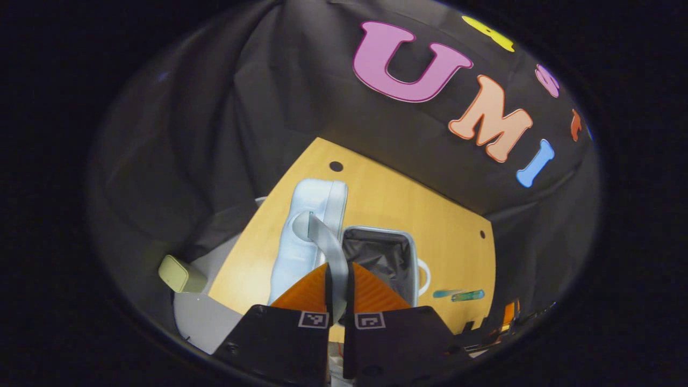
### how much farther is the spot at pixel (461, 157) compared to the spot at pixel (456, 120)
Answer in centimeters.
11.2

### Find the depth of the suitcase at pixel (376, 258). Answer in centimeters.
46.0

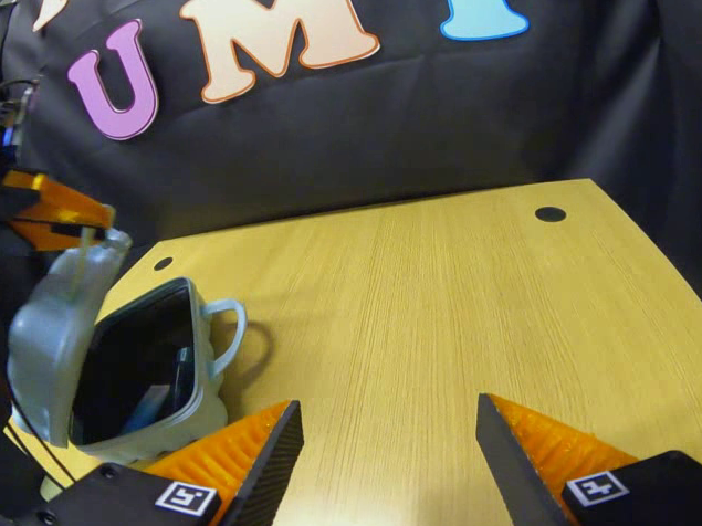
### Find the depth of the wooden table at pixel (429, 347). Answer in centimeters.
39.9

